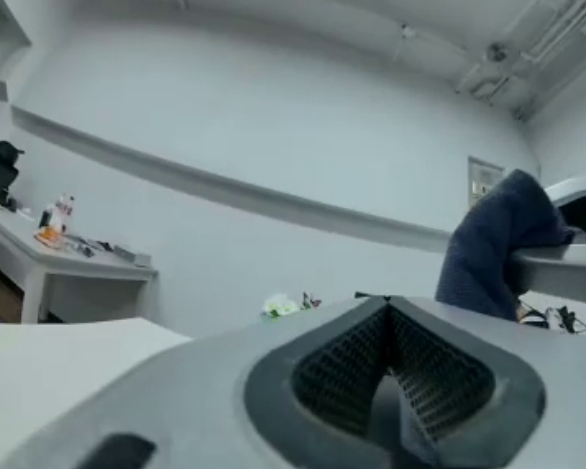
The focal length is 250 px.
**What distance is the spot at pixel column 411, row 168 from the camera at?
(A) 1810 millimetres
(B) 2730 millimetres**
A

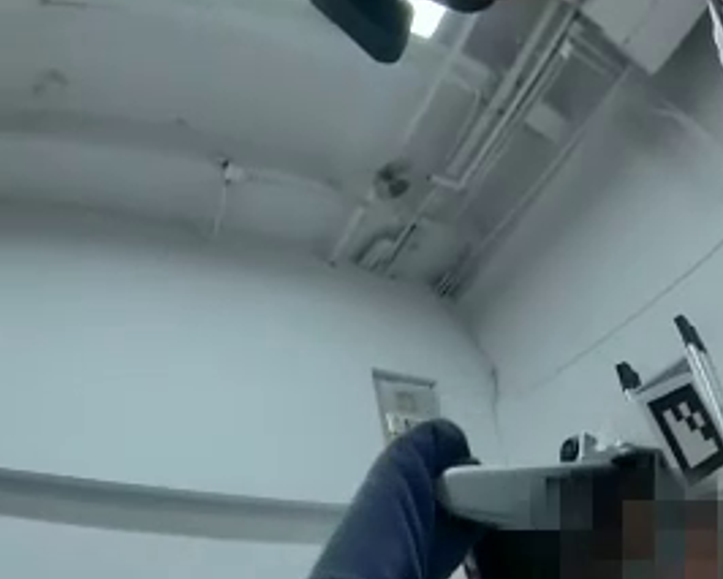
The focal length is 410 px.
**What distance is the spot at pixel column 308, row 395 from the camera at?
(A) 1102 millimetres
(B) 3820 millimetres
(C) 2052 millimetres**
C

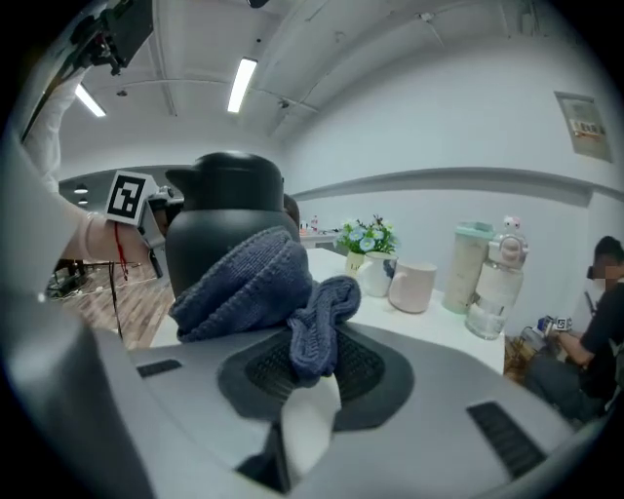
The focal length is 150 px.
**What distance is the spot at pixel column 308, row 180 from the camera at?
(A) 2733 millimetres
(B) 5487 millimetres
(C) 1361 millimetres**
A

